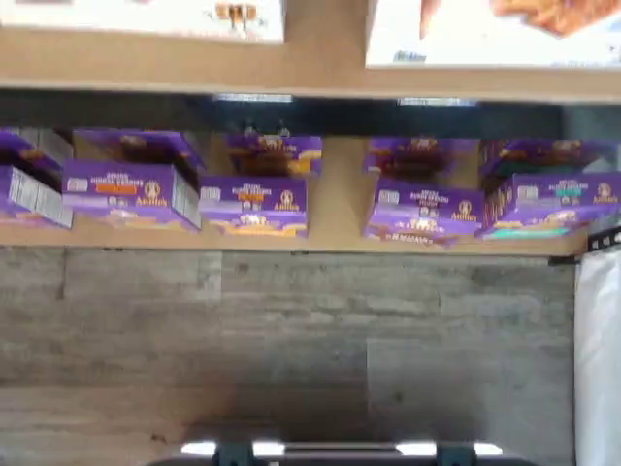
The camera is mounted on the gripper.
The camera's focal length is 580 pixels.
How far apart are the spot at (51, 246) and the spot at (421, 117) in real space, point to point?
835mm
In the actual world, the spot at (510, 198) is how far from the spot at (562, 100)?
478mm
The spot at (425, 241) is how far from the camera?
884mm
Tell me how far into the scene the spot at (562, 100) sits, measured from the camera.
296mm
Which of the spot at (51, 246) and the spot at (469, 55) is at the front, depth-wise?
the spot at (469, 55)
